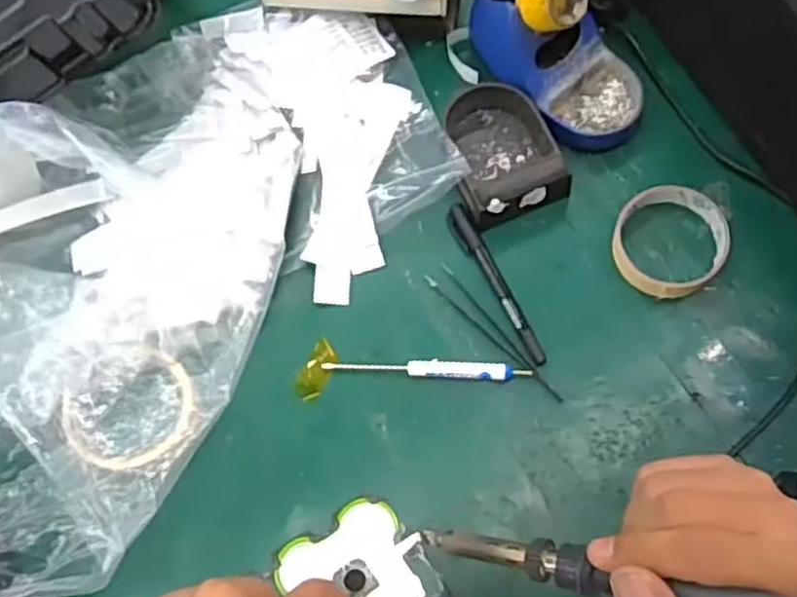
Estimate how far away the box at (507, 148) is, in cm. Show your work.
Opposite edges: (472, 85), (524, 214)
Actual size across the line of sight: about 10.5 cm
Size in the image = sqrt((524 - 472)^2 + (214 - 85)^2) = 139 px
Focal length: about 750 px
Distance from the camera = focal length * actual size / size in the image = 750 * 10.5 / 139 = 56.7 cm
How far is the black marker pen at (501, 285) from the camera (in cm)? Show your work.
Opposite edges: (452, 206), (541, 366)
Actual size across the line of sight: about 13.5 cm
Size in the image = sqrt((541 - 452)^2 + (366 - 206)^2) = 183 px
Distance from the camera = focal length * actual size / size in the image = 750 * 13.5 / 183 = 55.3 cm
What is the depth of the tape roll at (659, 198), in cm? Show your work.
Opposite edges: (610, 242), (731, 242)
Actual size across the line of sight: about 8.9 cm
Size in the image = 731 - 610 = 121 px
Distance from the camera = focal length * actual size / size in the image = 750 * 8.9 / 121 = 55.2 cm
